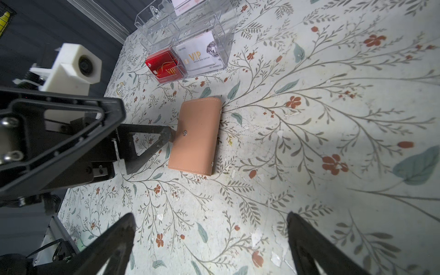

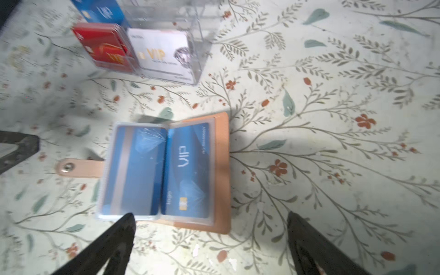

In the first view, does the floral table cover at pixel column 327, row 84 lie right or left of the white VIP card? right
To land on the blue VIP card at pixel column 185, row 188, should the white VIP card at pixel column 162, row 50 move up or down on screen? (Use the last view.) down
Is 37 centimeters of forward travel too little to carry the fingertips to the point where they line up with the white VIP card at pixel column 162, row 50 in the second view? no
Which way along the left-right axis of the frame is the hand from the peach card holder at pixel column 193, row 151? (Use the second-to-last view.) right
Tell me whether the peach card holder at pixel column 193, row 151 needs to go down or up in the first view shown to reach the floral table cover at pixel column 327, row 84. up
